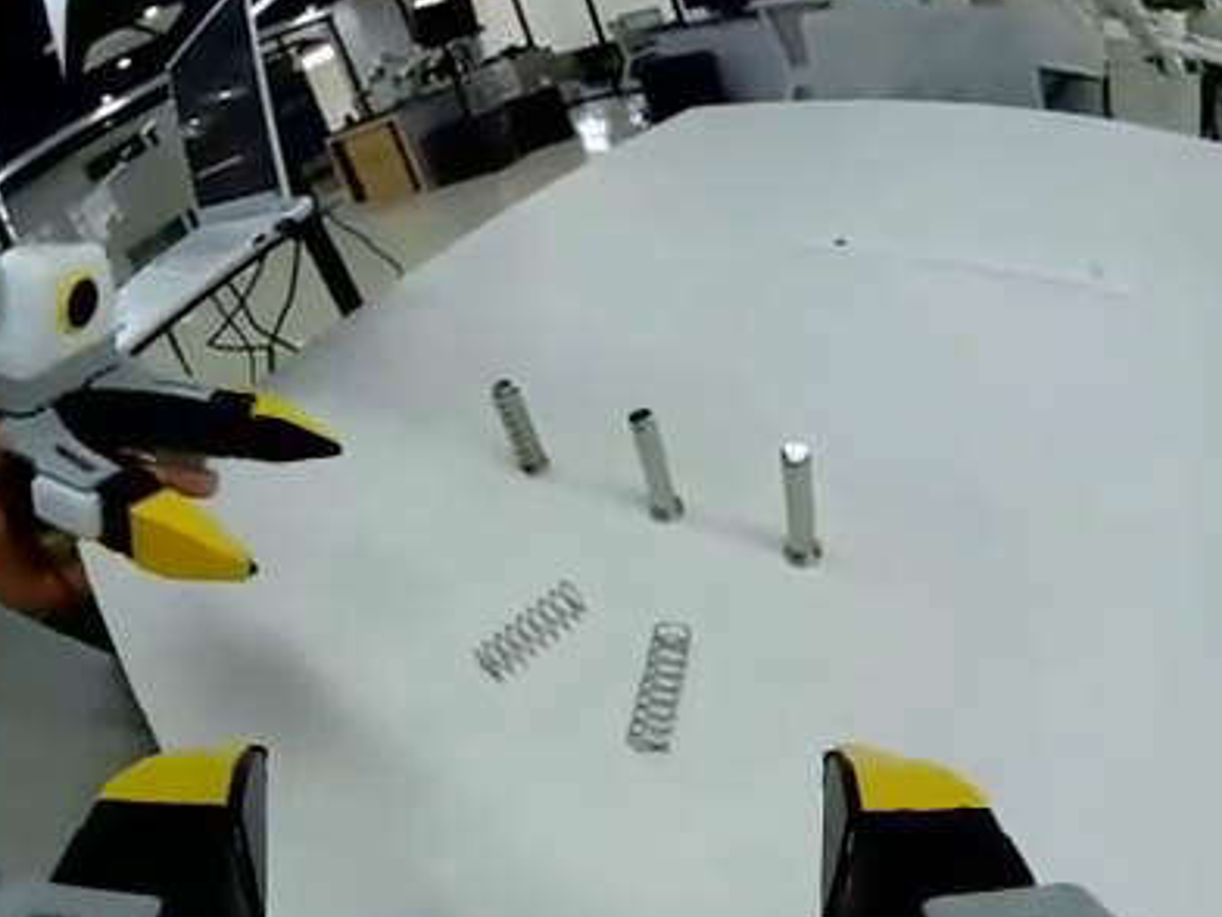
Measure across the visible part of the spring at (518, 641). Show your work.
True size ≈ 5.5 cm
Edges: (483, 669), (579, 594)
Size in pixels = √((579 − 483)² + (669 − 594)²) = 122 px
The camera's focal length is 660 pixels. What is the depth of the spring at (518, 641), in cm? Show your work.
Depth = focal length × true size ÷ size in pixels = 660 × 5.5 ÷ 122 = 29.8 cm
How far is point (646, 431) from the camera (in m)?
0.286
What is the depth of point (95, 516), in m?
0.204
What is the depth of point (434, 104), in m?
4.493
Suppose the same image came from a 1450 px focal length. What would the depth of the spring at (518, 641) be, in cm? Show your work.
Depth = focal length × true size ÷ size in pixels = 1450 × 5.5 ÷ 122 = 65.4 cm
